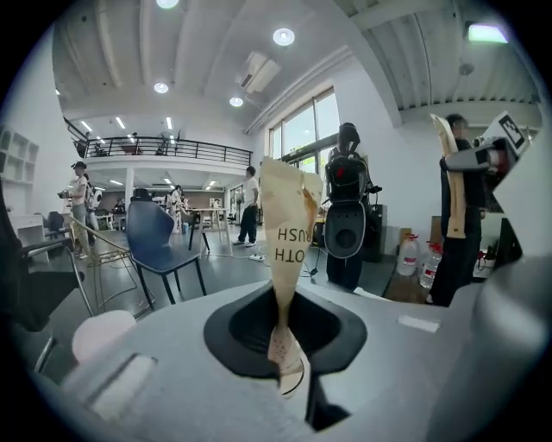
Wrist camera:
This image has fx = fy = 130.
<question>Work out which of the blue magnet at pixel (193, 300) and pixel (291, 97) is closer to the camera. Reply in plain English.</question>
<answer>No blue magnet in view, so I can't say.</answer>
<question>I want to know how far pixel (236, 123) is from the camera. Reply in plain English.</question>
<answer>The distance from the camera to pixel (236, 123) is 5.56 m.</answer>
<question>What is the depth separation between the tan paper wrapper at pixel (289, 224) and pixel (360, 136), the farther of the two? Reply in plain English.</question>
<answer>Pixel (360, 136) is farther from the camera than the tan paper wrapper at pixel (289, 224) by 2.17 m.</answer>
<question>how far away is pixel (344, 161) from the camera in this shot
Reply in plain English.</question>
<answer>In camera coordinates, pixel (344, 161) has a depth of 0.96 m.</answer>
